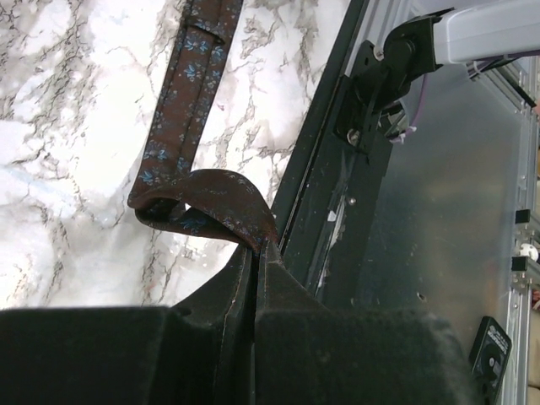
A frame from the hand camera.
Operator: Is the camera more than 24 centimetres away from the spot at pixel [403, 257]?
Robot: Yep
Operator: Is the camera more than 70 centimetres away from the spot at pixel [283, 110]?
Robot: Nope
Operator: Is the camera more than 100 centimetres away from the spot at pixel [347, 289]?
Robot: Nope
Operator: Is the camera more than 100 centimetres away from the spot at pixel [264, 37]?
Robot: Nope
Operator: Is the camera more than 100 centimetres away from the spot at pixel [515, 185]?
Robot: Nope
